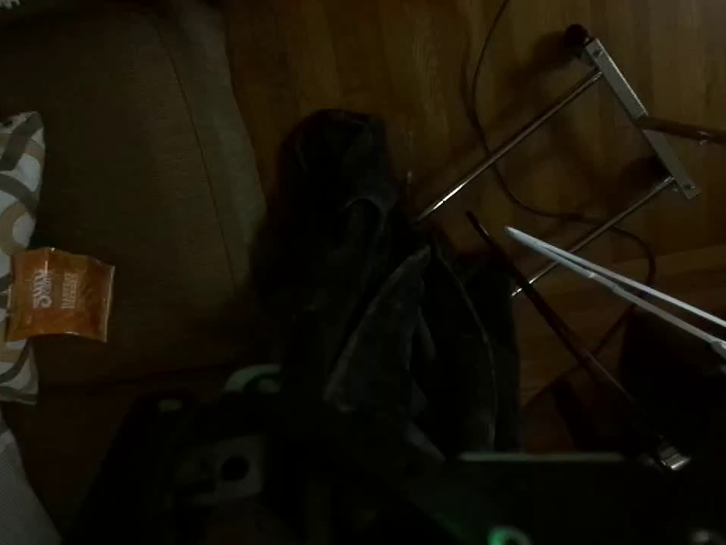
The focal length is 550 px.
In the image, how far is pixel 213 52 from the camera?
105.7 cm

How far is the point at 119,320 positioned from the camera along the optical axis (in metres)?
0.863

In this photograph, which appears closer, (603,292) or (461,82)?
(461,82)

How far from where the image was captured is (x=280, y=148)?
122.7cm

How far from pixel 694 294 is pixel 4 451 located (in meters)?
1.403

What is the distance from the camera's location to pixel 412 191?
124.2 centimetres

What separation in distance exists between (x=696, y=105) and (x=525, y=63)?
36.5 cm

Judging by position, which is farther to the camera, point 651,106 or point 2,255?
point 651,106

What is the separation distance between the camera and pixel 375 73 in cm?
116.7

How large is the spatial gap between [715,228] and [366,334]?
941 millimetres

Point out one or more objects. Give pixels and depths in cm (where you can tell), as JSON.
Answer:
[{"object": "dark hanger", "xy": [548, 315]}, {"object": "little orange packet", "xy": [62, 294], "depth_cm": 82.3}]

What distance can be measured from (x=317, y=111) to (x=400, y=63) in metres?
0.202

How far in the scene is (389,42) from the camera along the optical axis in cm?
114.6

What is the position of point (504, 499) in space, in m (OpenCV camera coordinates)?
(0.020, 0.033, 0.079)

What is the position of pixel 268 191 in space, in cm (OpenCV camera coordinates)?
(-21.5, -18.5, 126.1)

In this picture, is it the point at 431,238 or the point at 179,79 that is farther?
the point at 431,238

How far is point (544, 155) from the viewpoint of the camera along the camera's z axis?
3.917 ft

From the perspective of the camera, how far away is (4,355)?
837mm
